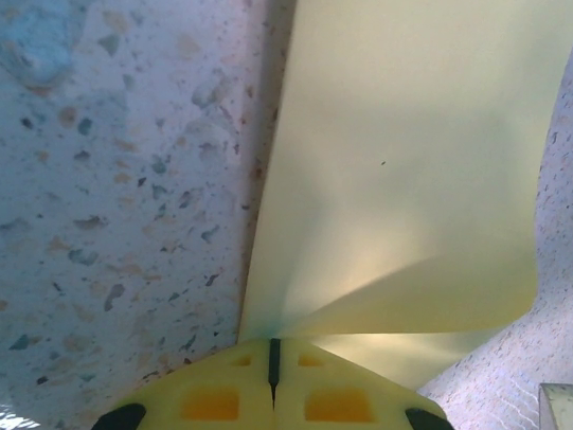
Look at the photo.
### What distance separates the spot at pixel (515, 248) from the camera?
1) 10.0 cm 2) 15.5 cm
2

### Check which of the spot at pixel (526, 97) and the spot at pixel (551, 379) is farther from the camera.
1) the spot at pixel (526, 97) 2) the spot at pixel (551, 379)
2

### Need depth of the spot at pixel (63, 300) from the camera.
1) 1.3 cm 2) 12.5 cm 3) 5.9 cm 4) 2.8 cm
3

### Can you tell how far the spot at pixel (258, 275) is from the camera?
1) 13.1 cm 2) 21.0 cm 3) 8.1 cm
3

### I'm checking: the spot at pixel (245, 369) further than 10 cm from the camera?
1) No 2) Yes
1

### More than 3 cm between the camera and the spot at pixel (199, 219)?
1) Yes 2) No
1

